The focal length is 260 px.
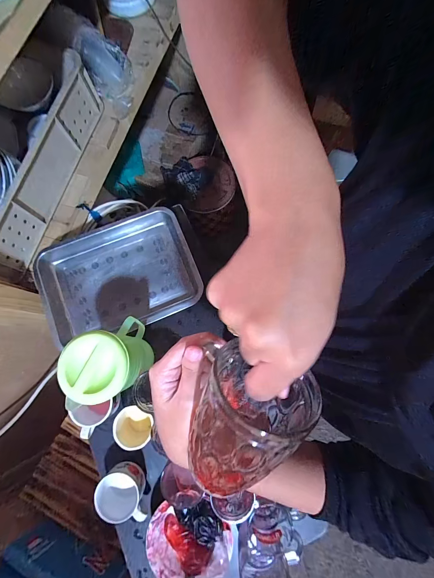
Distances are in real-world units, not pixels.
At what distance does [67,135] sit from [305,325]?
831mm

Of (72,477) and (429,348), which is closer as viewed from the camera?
(429,348)

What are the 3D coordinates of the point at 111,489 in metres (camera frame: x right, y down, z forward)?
(-0.213, 0.403, 0.526)

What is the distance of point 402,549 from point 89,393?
406 mm

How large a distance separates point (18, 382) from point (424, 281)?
36.75 inches

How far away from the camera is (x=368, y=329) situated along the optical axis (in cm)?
21.7

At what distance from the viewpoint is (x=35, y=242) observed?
0.69 meters

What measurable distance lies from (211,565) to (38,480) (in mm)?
465

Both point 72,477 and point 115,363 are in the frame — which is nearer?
point 115,363

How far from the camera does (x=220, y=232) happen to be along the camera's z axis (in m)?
1.39

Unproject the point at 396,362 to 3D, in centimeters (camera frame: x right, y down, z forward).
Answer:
(12.7, 5.2, 18.5)

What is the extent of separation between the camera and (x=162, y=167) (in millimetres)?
1284

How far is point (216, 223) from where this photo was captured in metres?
1.33

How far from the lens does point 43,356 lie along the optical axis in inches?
31.03

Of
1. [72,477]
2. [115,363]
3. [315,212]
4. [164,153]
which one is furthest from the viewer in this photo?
[164,153]

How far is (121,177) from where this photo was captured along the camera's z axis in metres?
1.25

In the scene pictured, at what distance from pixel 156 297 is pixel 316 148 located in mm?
540

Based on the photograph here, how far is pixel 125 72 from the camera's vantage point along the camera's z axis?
2.598 feet

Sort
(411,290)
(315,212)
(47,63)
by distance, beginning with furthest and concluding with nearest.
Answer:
1. (47,63)
2. (411,290)
3. (315,212)

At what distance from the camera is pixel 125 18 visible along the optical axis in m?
0.93

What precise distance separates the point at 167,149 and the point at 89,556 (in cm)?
155.6

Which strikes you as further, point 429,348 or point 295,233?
point 429,348

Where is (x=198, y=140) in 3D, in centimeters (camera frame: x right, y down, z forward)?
(-9.9, -77.9, 136.6)
